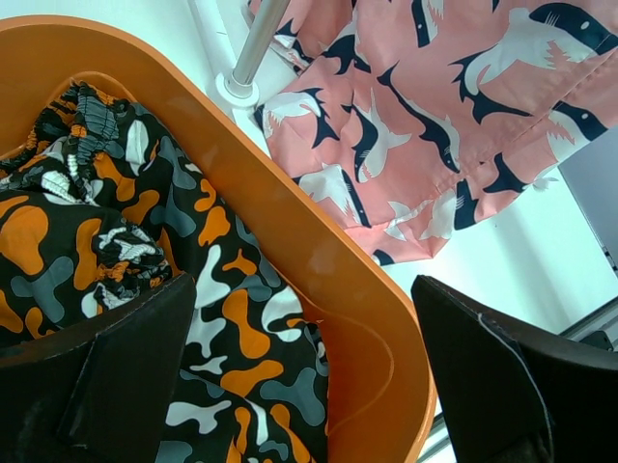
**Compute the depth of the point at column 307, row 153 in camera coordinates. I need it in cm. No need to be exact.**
It's about 45 cm away.

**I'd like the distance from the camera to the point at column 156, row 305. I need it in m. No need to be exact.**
I'd say 0.11 m.

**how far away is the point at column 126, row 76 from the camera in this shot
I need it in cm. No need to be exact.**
Estimated at 28 cm.

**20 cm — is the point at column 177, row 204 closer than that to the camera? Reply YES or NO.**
NO

